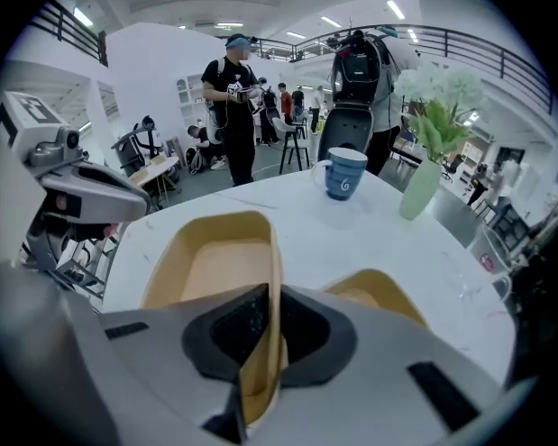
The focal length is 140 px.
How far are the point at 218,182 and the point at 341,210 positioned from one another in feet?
6.71

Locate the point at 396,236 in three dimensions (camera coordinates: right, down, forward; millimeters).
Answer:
(209, 25, 201)

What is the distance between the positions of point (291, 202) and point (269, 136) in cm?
353.7

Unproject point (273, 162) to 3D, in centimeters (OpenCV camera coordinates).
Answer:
(-9.4, -111.4, 237.3)

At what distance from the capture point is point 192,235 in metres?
0.15

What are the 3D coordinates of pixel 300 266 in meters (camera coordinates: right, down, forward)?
(0.029, 0.057, 0.174)

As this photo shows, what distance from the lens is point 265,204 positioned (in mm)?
267

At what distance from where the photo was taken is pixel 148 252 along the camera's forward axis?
18.1cm

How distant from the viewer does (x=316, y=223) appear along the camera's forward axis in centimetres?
22.9

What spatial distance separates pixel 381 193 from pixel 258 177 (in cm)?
190.5

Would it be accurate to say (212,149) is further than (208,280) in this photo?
Yes

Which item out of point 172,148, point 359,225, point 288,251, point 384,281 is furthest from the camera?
point 172,148

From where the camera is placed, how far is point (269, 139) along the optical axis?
3116 mm

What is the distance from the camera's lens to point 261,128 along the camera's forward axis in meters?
2.97

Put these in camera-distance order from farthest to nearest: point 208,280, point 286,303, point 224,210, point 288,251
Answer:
point 224,210, point 288,251, point 208,280, point 286,303

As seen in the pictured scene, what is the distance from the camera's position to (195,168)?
2162mm

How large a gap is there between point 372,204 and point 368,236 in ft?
0.34

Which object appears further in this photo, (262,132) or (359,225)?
(262,132)

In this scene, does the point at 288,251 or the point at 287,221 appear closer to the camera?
the point at 288,251

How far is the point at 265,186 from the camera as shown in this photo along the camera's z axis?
0.31 meters

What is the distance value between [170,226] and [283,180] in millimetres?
277

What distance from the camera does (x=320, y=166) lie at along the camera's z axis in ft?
0.76

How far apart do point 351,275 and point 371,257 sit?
8.9 cm
